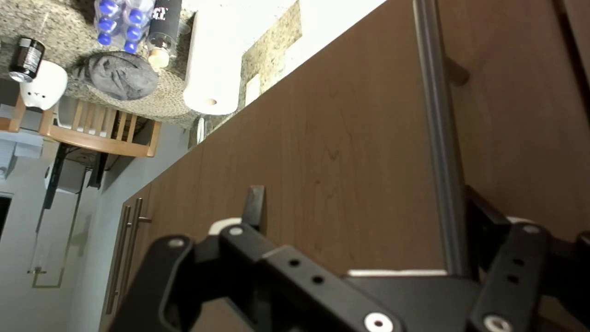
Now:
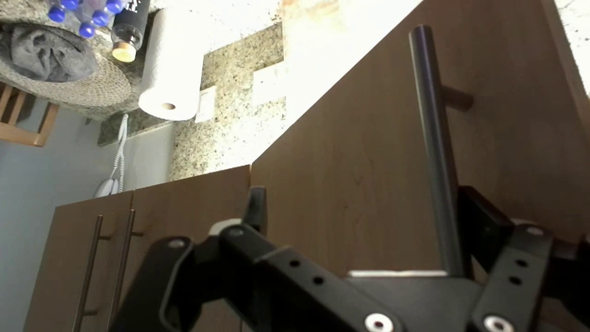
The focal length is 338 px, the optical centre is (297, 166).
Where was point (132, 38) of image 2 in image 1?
[163, 45]
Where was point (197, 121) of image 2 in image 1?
hidden
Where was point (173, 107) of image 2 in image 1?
[215, 102]
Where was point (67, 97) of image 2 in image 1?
[155, 111]
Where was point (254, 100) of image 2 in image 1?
hidden
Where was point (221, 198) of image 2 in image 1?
[186, 177]
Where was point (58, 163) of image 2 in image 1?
hidden
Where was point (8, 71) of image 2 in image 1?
[107, 98]
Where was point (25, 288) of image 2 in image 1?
hidden
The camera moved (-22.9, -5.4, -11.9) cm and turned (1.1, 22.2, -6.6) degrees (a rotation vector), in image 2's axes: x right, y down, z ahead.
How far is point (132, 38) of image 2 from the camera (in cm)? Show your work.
Same point in image 1: (163, 45)
Lens distortion: small
Corrected for the turn = (163, 45) rotated by (-1.1, -22.2, 6.6) degrees = (-4, -7)
Parallax in x = -4 - 132 = -136 px
Pixels from centre = -4 - 297 = -301 px
Depth = (focal length * move right - pixels from centre * move ahead) / parallax = (338 * (-22.9) - (-301) * (-11.9)) / (-136) = (-7740.2 - 3581.9) / (-136) = -11322.1 / (-136) = 83.3 cm
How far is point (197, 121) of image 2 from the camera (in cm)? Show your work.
Same point in image 1: hidden, so can't triangulate
Depth: about 108.4 cm
